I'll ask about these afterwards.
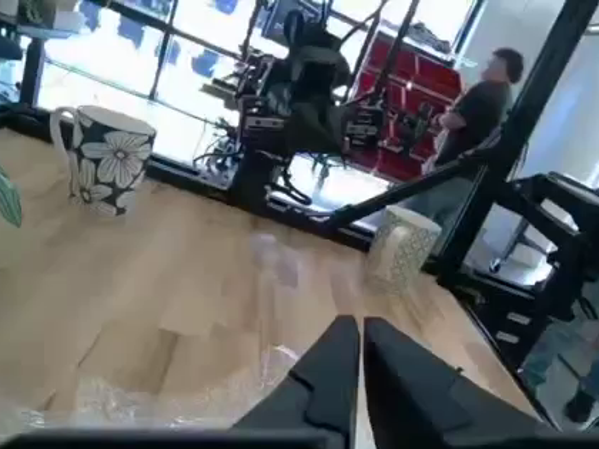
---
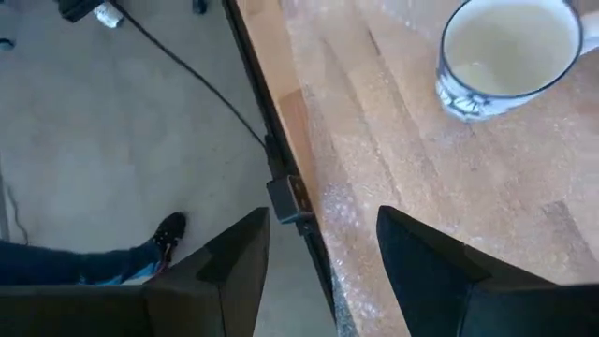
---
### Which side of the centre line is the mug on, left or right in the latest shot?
right

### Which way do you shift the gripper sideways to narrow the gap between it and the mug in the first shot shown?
left

